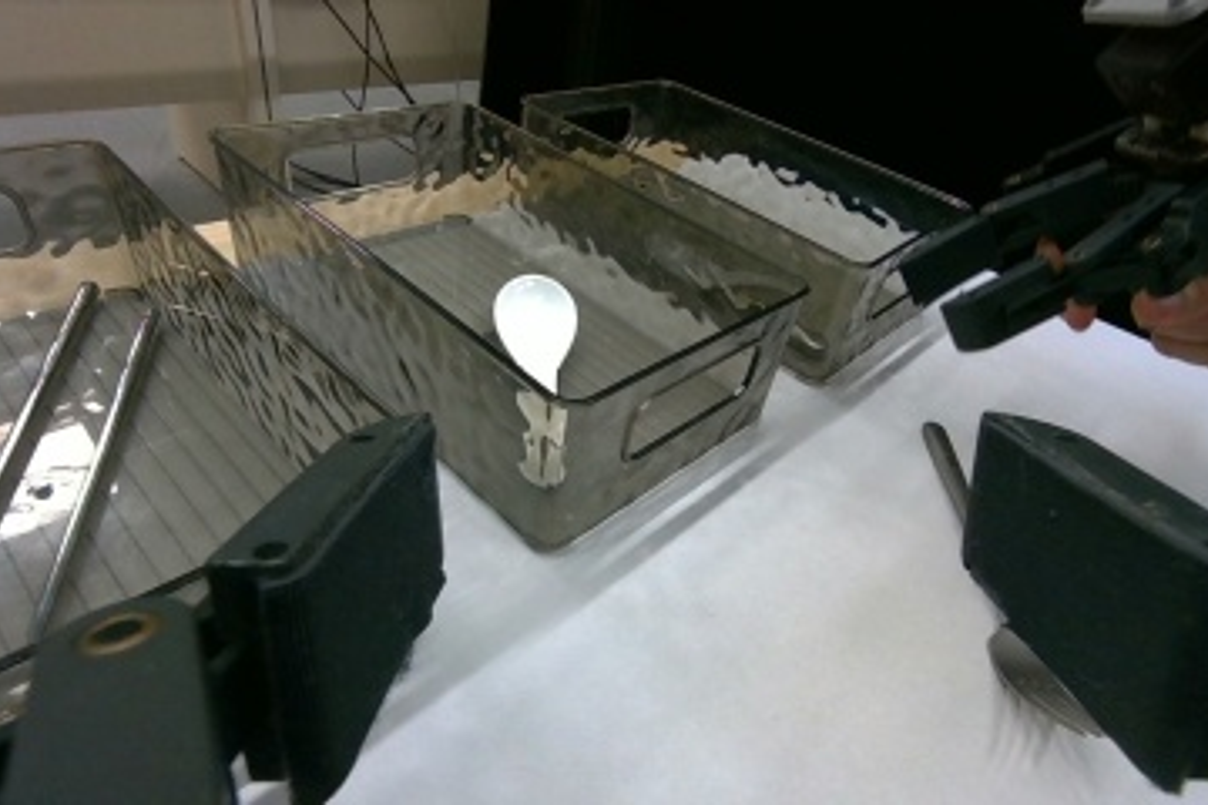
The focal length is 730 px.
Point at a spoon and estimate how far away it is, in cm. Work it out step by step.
Position in the image: (535, 310)
Edge pixels: (501, 333), (575, 333)
Apparent span = 575 − 501 = 74 px
Physical span ≈ 3.7 cm
Distance from the camera = focal length × physical span ÷ apparent span = 730 × 3.7 ÷ 74 = 36.5 cm
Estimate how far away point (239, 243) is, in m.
0.37
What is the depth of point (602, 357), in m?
0.39
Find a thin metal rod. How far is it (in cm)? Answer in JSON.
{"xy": [18, 444], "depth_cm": 26.7}
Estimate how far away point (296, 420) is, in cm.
26.7
